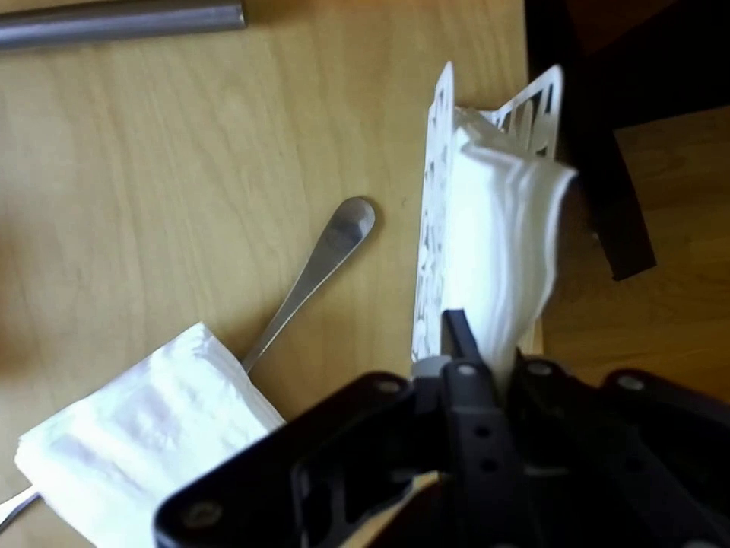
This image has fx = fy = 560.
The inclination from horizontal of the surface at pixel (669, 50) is 89°.
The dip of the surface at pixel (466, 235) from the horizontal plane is 59°.
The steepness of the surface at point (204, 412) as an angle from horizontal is 12°.
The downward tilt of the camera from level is 79°.
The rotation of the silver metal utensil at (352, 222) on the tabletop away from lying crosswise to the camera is 52°.
